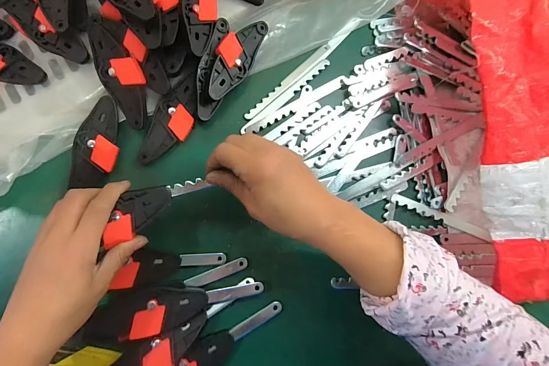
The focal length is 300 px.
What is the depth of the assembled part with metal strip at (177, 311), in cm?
32.4
